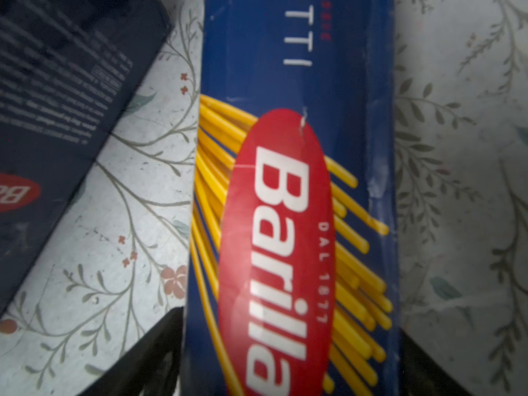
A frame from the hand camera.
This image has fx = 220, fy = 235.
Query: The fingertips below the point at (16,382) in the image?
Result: no
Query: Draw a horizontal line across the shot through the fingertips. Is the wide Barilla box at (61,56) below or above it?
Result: above
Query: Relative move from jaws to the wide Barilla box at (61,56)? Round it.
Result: 3 inches to the left; 4 inches up; 1 inch forward
